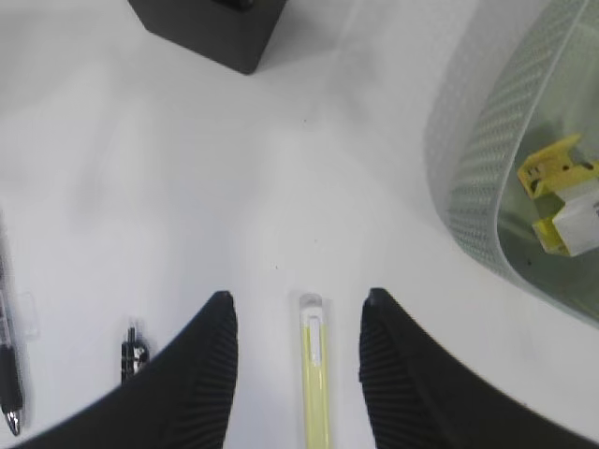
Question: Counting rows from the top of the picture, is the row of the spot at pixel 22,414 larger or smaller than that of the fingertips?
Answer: larger

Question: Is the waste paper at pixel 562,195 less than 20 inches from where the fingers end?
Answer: yes

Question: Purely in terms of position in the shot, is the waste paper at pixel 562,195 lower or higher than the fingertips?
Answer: higher

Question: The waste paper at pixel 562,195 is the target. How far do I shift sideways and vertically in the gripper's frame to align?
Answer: 6.7 inches to the right; 1.6 inches down

